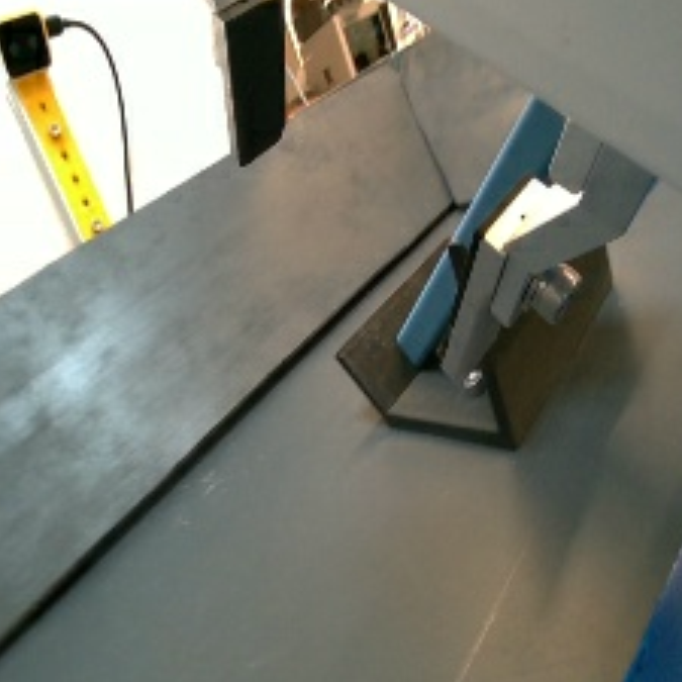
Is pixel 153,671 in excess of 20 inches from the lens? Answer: no
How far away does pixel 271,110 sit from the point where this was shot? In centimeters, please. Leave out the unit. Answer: 20.5
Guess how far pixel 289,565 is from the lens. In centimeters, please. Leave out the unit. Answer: 22.4
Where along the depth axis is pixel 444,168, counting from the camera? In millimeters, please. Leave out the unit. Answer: 555
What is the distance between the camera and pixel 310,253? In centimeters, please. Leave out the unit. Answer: 46.7
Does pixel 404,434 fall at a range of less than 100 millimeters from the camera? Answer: no
